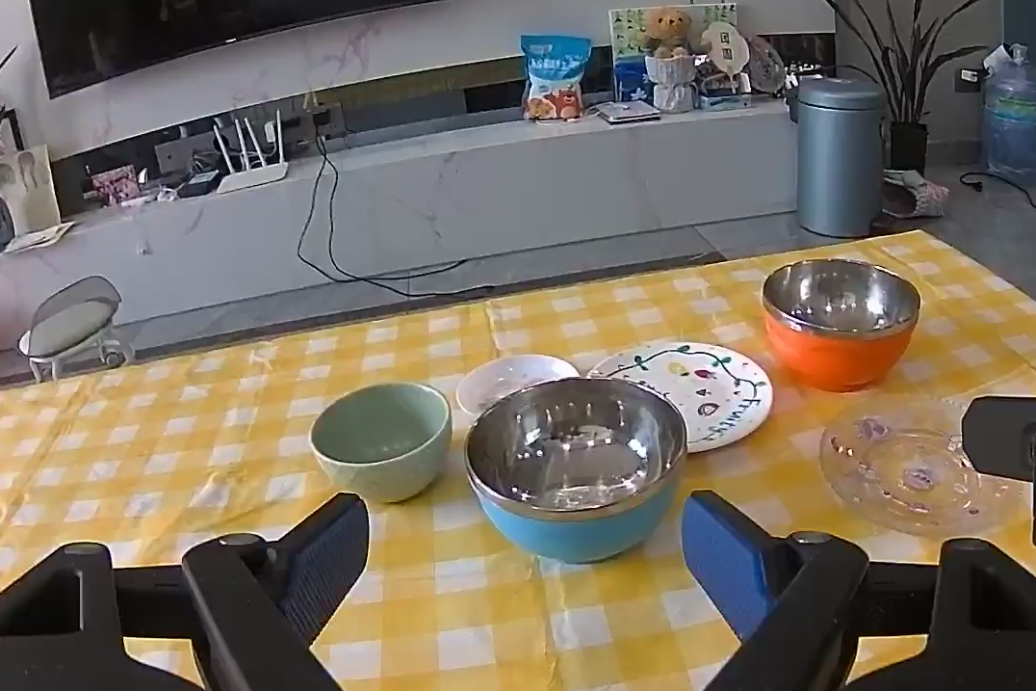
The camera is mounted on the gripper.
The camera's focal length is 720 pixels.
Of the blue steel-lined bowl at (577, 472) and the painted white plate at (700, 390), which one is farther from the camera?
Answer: The painted white plate.
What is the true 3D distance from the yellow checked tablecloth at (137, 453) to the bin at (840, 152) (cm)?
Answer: 169.8 cm.
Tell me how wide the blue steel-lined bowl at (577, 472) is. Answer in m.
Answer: 0.123 m.
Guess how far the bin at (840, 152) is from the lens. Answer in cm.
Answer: 167.1 cm.
